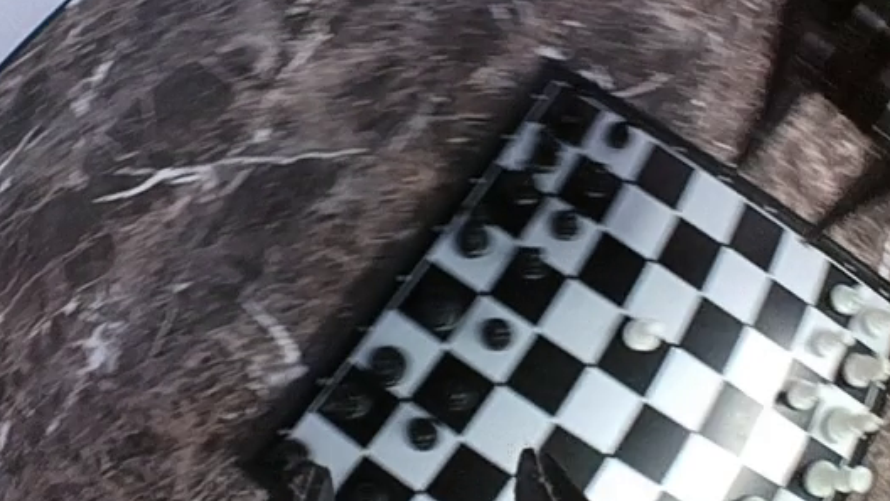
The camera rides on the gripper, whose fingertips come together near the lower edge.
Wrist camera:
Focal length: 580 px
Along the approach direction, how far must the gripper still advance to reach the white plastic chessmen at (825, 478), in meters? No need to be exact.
Roughly 0.07 m.

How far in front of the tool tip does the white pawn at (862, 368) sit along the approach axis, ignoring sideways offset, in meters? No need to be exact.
Looks like 0.11 m.

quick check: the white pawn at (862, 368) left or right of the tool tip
Going by the photo, right.

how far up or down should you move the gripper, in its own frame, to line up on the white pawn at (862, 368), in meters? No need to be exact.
Go 0.10 m down.

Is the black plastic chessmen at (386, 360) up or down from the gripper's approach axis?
It's down in the gripper's frame.

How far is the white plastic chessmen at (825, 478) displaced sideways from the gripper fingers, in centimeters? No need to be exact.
It comes to 21 cm to the right.

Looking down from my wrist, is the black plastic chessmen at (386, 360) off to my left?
Yes.

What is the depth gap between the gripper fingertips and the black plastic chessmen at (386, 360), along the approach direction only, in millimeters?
143 mm from the fingertips.

